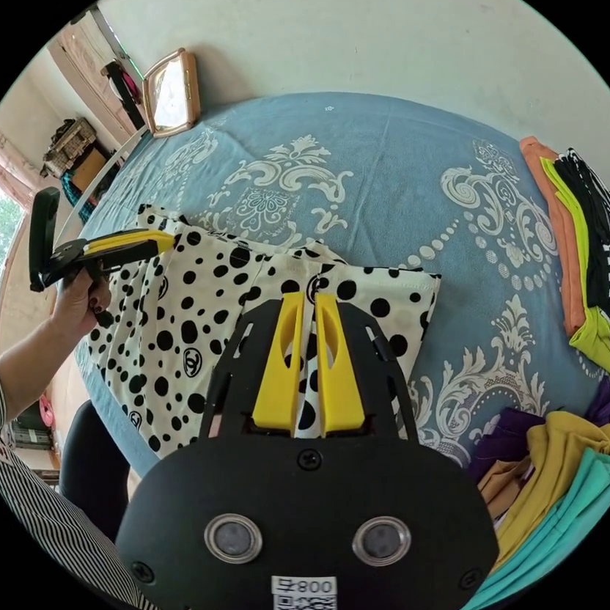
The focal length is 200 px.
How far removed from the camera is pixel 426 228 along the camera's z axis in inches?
7.93

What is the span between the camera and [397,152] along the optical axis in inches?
9.61

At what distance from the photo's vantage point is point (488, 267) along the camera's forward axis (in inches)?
6.70

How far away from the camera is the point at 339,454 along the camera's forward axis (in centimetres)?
4.6

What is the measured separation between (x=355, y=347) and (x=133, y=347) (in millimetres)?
309

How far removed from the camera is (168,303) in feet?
0.758

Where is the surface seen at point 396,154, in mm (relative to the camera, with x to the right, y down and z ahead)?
(138, -228, 244)

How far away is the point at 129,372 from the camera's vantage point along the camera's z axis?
0.725ft

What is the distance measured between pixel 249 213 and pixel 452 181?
0.293 m

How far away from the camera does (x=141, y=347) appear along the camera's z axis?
0.218 metres

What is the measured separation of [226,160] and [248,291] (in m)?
0.307

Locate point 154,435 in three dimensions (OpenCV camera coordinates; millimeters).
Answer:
(-189, 164, 185)

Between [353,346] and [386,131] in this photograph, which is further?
[386,131]

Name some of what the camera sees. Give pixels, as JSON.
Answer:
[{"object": "loose coloured garments", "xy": [565, 471]}]

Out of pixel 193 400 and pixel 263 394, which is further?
pixel 193 400

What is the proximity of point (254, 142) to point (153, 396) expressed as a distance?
46.4 cm

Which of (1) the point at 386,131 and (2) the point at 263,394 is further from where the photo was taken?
(1) the point at 386,131

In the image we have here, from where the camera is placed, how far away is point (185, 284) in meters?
0.234
